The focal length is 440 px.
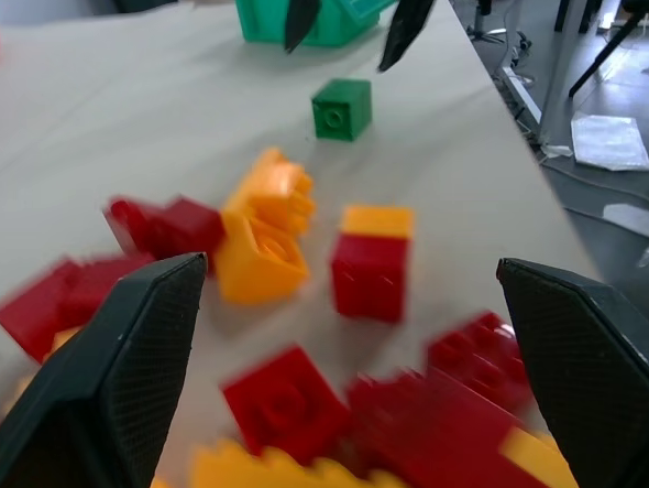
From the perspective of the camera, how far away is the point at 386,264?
6.47 inches

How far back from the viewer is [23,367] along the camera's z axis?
185 mm

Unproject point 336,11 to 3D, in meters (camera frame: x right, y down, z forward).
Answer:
(0.012, -0.250, 0.464)

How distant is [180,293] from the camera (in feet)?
0.28

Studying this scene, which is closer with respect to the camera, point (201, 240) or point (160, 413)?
point (160, 413)

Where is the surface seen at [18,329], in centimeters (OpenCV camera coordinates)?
(-11.7, 3.3, 16.3)

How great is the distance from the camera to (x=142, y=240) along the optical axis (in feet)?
0.66

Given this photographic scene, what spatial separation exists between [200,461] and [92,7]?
1072 mm

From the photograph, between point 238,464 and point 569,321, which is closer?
point 569,321

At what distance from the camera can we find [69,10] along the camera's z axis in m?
0.86

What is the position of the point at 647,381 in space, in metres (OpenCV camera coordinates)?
(0.044, 0.019, 0.059)

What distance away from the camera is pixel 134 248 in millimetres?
204

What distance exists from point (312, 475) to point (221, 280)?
0.10m

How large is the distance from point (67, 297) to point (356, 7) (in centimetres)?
41.4

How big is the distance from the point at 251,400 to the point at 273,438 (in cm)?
1.4

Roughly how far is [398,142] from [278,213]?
0.14 meters

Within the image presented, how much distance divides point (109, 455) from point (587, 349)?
0.07 metres

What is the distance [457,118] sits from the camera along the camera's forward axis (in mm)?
332

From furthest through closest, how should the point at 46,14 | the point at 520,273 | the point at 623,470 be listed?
1. the point at 46,14
2. the point at 520,273
3. the point at 623,470

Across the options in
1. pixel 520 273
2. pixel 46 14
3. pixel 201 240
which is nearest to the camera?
pixel 520 273

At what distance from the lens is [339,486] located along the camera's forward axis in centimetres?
10.4

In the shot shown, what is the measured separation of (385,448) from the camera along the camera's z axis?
0.387 feet

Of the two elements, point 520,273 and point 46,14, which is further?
point 46,14
